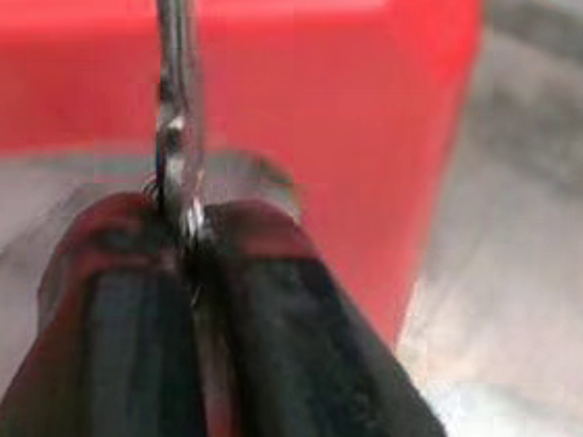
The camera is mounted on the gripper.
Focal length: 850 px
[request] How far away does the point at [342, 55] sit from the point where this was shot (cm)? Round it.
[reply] 24 centimetres
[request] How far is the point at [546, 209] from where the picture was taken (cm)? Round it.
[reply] 75 centimetres
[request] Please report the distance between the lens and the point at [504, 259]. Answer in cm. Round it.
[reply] 72 centimetres
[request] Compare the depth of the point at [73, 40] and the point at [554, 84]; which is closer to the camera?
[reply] the point at [73, 40]
